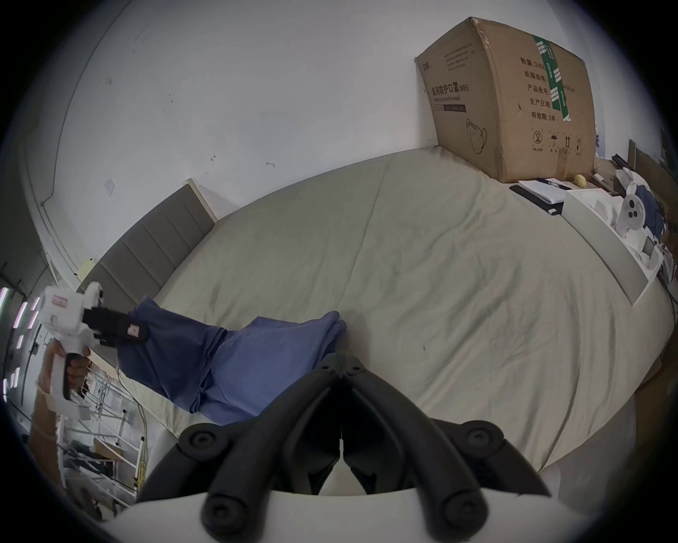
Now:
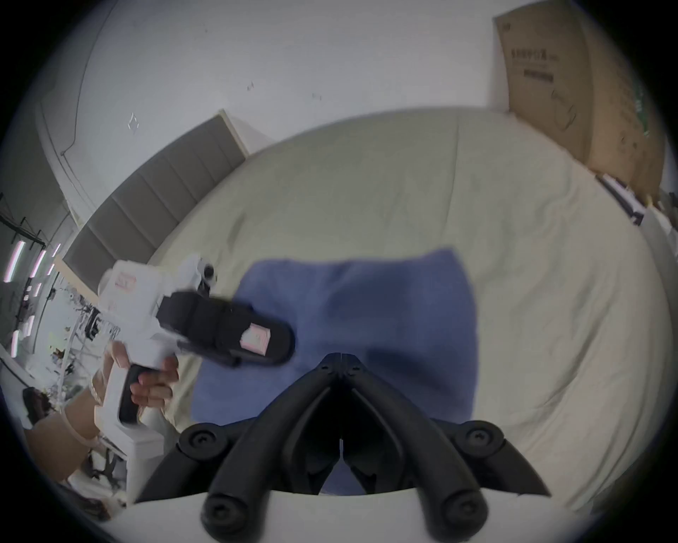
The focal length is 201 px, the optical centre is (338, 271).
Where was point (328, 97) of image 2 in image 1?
[280, 163]
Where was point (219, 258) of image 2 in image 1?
[205, 318]
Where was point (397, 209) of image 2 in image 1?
[319, 271]
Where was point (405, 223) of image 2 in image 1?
[323, 281]
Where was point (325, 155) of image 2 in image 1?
[276, 226]
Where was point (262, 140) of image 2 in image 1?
[228, 206]
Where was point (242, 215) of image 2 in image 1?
[218, 283]
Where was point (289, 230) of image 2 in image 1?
[252, 295]
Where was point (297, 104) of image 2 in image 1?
[254, 171]
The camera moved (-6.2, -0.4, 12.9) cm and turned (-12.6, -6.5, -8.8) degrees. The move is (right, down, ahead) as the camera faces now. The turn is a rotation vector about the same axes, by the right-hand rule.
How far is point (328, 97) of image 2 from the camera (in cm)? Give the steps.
In image 1: (280, 163)
Lens distortion: too large to triangulate
Depth by eye ≈ 74.0 cm
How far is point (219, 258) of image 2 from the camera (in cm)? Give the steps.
In image 1: (205, 318)
Lens distortion: too large to triangulate
Depth by eye ≈ 32.5 cm
